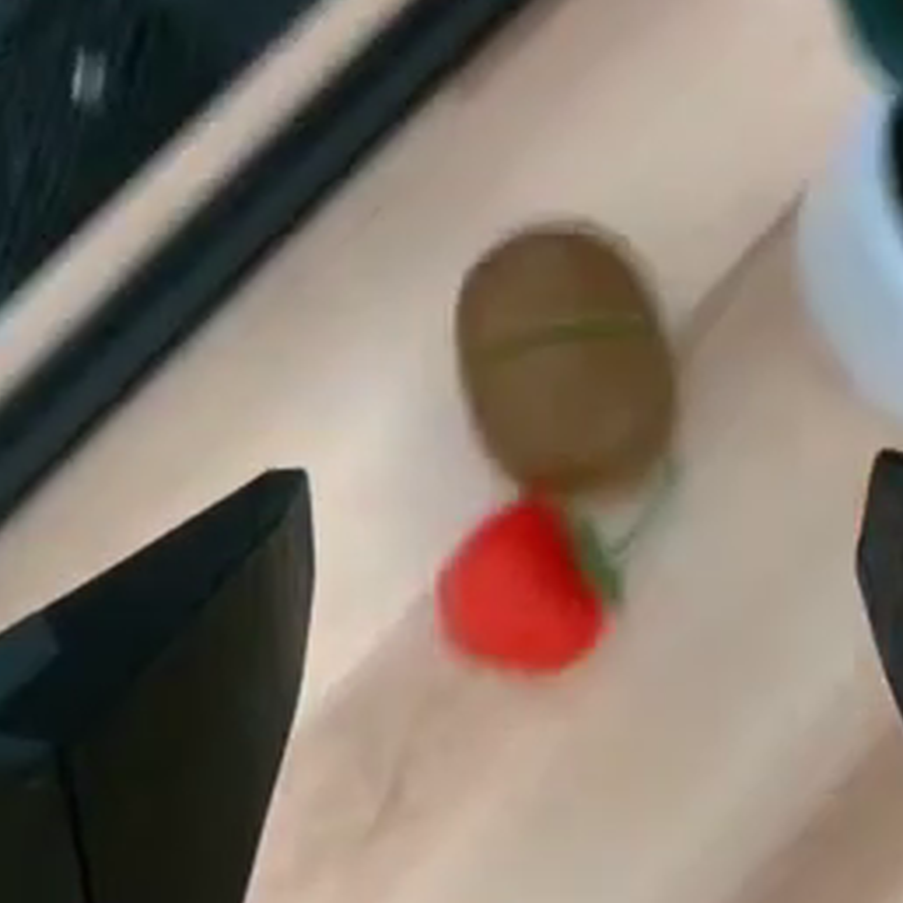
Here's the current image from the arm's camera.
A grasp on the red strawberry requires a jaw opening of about 36 millimetres.
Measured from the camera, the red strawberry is 256 millimetres away.
